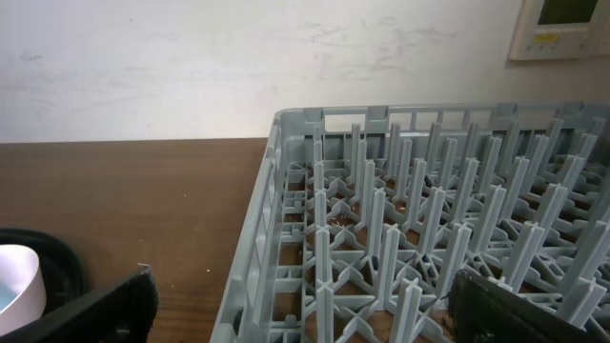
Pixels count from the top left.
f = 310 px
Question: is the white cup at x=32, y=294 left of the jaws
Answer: Yes

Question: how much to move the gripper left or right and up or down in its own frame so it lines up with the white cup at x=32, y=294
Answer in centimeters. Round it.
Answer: 23 to the left, then 13 down

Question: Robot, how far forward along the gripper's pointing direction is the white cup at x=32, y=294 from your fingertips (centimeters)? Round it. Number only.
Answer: 12

